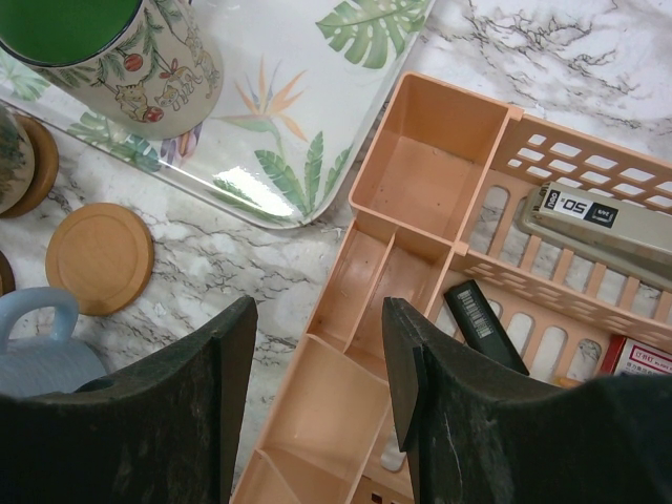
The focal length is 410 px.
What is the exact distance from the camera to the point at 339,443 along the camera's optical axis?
0.271 metres

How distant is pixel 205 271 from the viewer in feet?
1.053

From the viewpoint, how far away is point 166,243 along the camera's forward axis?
327 mm

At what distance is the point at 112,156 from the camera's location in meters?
0.340

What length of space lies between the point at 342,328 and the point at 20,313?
0.673 ft

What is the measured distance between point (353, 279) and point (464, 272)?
0.078m

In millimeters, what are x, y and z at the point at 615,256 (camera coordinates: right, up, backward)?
(188, -2, -277)

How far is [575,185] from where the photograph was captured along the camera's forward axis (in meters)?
0.275

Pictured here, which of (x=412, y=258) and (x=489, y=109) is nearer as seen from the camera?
(x=489, y=109)

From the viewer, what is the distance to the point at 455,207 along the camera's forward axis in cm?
29.7

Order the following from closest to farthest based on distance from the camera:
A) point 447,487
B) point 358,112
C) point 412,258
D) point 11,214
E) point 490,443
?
point 490,443, point 447,487, point 412,258, point 358,112, point 11,214

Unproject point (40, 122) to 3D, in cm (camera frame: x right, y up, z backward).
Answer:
(-25.6, 11.3, -35.2)

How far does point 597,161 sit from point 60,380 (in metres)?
0.377

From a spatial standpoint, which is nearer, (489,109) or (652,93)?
(489,109)

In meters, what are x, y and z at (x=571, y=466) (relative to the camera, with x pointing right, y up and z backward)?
(0.023, -0.021, -0.040)

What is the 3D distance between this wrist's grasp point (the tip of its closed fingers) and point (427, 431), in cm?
7.3

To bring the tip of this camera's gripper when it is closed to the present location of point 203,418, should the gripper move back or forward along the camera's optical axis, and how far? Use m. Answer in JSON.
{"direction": "back", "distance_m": 0.063}

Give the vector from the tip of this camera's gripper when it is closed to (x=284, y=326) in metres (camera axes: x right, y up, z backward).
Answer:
(-0.034, -0.036, -0.161)

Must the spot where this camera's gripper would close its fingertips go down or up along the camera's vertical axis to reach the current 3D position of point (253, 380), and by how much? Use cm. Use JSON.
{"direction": "down", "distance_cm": 7.6}

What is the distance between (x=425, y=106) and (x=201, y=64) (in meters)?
0.163

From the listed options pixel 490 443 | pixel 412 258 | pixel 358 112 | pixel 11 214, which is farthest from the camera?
pixel 11 214

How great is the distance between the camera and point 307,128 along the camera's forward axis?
0.321 meters

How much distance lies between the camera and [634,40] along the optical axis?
1.013 ft

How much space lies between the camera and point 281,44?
13.01 inches

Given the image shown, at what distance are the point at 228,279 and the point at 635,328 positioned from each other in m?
0.268

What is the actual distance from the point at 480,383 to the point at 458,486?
18 mm
